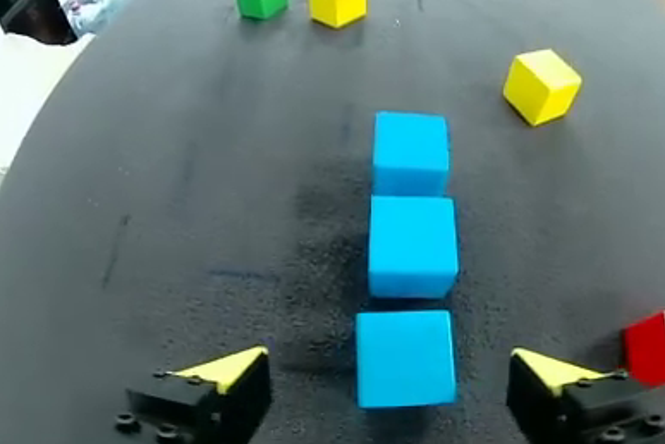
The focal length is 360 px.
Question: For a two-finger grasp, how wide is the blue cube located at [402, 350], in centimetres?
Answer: Maybe 2.9 centimetres.

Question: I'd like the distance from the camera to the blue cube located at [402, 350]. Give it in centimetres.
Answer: It's 10.7 centimetres away.

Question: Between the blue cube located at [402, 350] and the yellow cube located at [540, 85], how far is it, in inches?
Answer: I'd say 6.0 inches.

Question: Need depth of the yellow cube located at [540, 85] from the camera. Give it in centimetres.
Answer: The depth is 17.4 centimetres.

